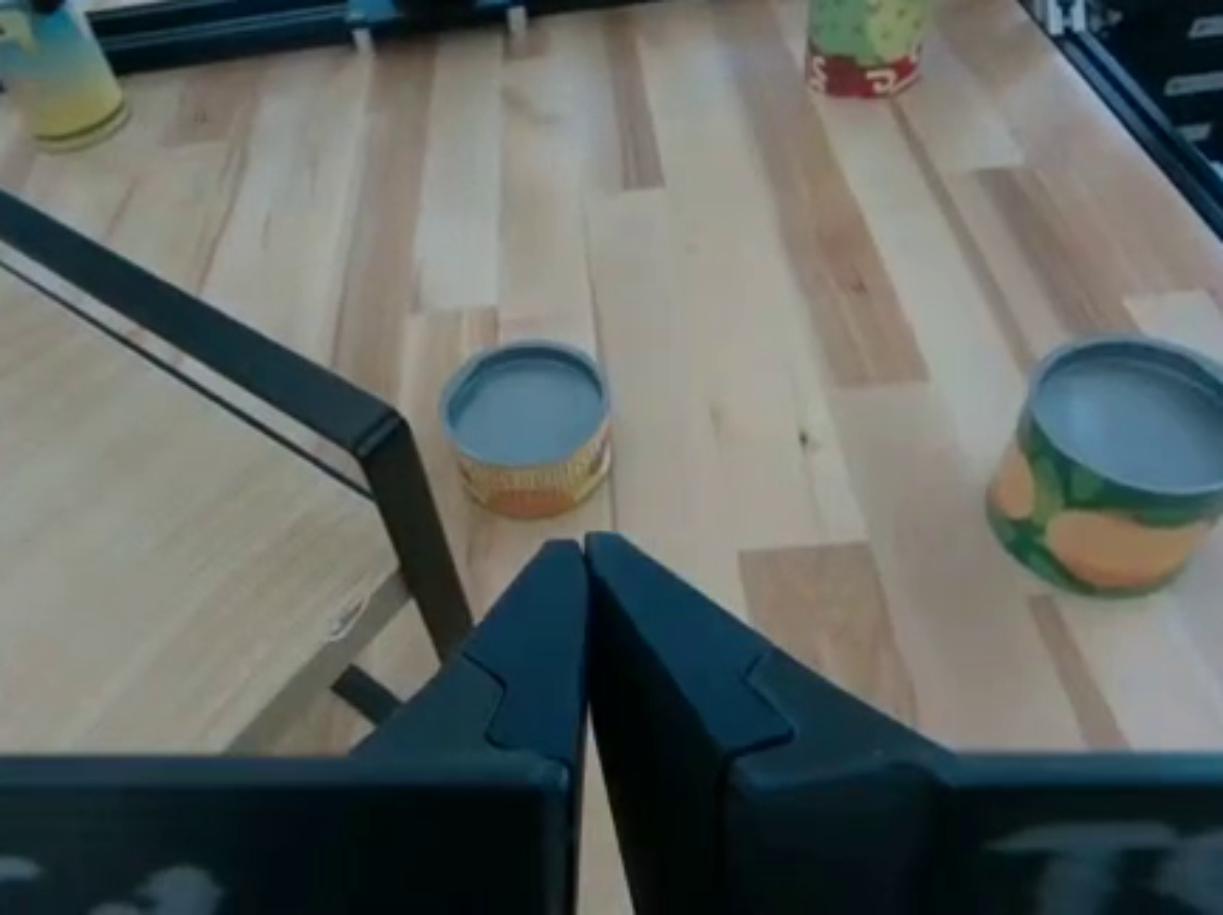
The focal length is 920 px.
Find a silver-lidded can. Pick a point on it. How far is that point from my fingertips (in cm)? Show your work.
Where the fingertips would meet: at (576, 576), depth ≈ 11.0 cm
Silver-lidded can: at (40, 49), depth ≈ 54.1 cm
Ahead = object depth − fingertip depth = 54.1 − 11.0 = 43.1 cm
Right of the fingertips ≈ -27.9 cm
Down from the fingertips ≈ -23.7 cm
Distance = √(ahead² + right² + down²) = √(43.1² + (-27.9)² + (-23.7)²) = 56.5 cm
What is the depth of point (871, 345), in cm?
38.4
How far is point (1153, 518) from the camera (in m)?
0.26
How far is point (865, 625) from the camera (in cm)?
30.2
